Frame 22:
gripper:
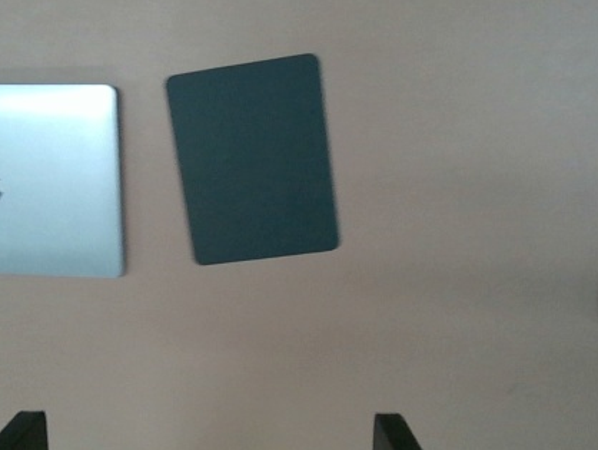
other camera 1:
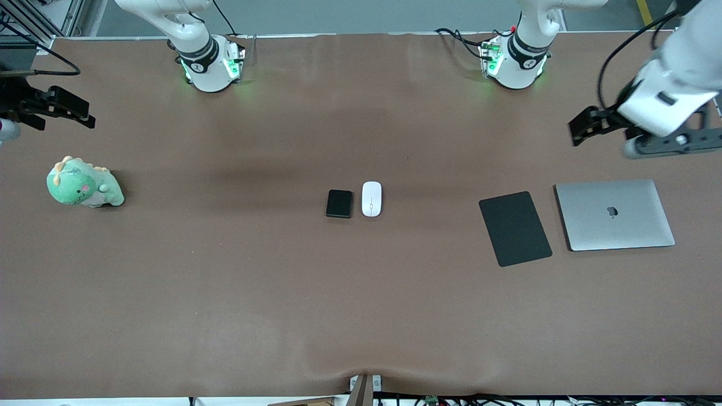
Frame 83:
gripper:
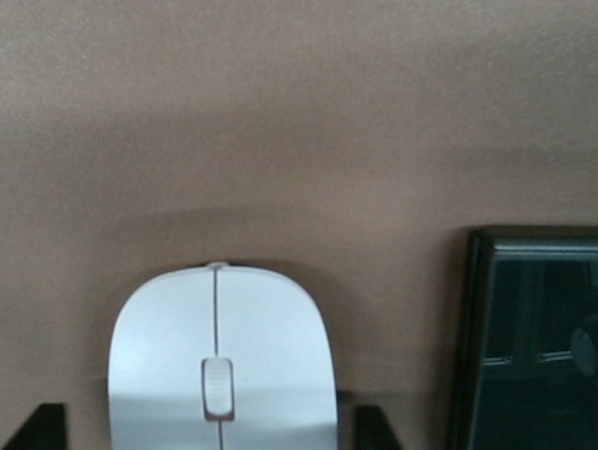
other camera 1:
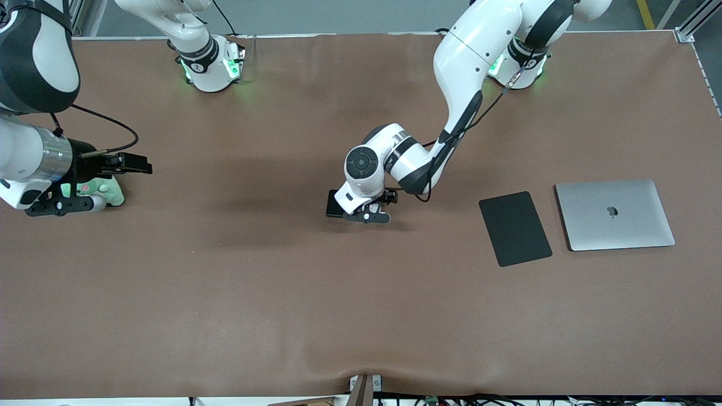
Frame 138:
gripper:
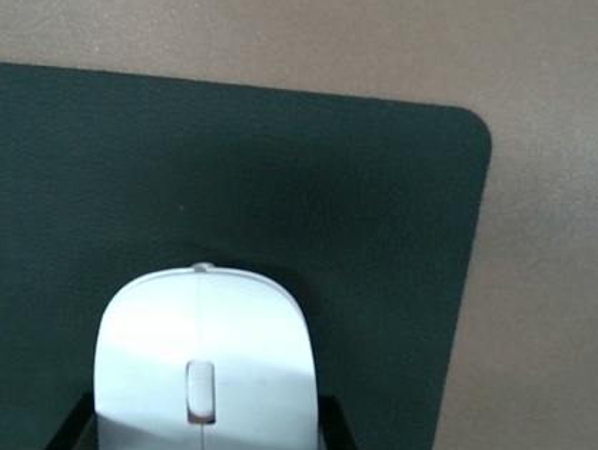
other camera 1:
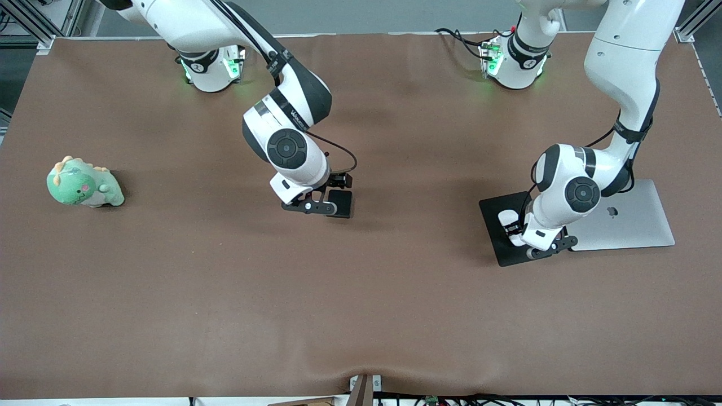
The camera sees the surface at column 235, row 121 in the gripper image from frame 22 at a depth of 58.5 centimeters.
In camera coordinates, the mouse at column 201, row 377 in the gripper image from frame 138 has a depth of 13.3 centimeters.
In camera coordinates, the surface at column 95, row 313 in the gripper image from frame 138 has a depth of 16.2 centimeters.
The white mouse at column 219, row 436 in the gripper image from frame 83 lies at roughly 13.3 centimeters from the camera.
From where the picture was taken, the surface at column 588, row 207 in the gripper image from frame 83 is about 14.1 centimeters away.
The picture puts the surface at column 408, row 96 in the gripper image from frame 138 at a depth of 15.6 centimeters.
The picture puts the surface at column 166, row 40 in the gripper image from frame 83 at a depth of 12.9 centimeters.
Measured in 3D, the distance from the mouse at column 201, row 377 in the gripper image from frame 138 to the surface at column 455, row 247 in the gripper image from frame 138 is 8.2 centimeters.
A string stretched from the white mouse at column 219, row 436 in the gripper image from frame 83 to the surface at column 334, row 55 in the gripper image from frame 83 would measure 9.5 centimeters.
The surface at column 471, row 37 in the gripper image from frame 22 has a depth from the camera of 57.3 centimeters.
